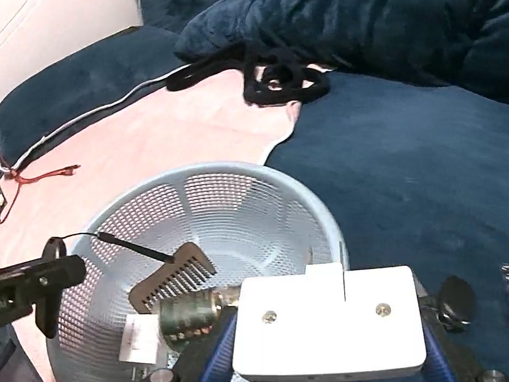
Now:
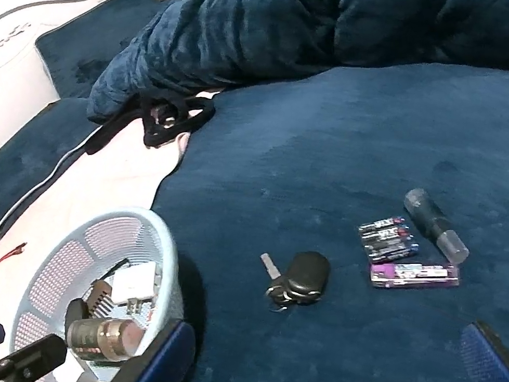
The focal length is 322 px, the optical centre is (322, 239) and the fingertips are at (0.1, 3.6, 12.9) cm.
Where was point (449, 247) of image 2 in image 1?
out of view
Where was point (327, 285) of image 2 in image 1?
[472, 316]
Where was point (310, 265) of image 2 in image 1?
[462, 293]
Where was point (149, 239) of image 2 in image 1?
[274, 209]
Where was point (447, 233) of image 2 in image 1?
out of view
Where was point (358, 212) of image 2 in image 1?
[494, 248]
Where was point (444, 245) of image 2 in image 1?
out of view
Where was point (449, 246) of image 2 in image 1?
out of view
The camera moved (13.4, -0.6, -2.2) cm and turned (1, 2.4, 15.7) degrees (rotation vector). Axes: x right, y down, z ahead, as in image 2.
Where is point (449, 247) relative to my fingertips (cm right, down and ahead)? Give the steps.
In image 1: out of view, so can't triangulate
Depth ≈ 27.6 cm
Right of the camera ≈ 11.6 cm
Down from the camera ≈ 0.8 cm
From the fingertips = (right, down, depth) − fingertips = (11.6, 0.8, 27.6) − (0.1, 3.6, 12.9) = (11.5, -2.8, 14.7) cm
If I closed now, would that point be between the fingertips? no
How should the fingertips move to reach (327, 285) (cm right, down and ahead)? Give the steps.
In image 1: (472, 316)
Lens distortion: too large to triangulate
Depth ≈ 29.2 cm
Right of the camera = (x − centre x) × depth ÷ focal length = (327 − 322) × 29.2 ÷ 322 = 0.5 cm
Down from the camera = (y − centre y) × depth ÷ focal length = (285 − 239) × 29.2 ÷ 322 = 4.2 cm
From the fingertips = (right, down, depth) − fingertips = (0.5, 4.2, 29.2) − (0.1, 3.6, 12.9) = (0.4, 0.6, 16.3) cm
If I closed now, would that point be between the fingertips? no
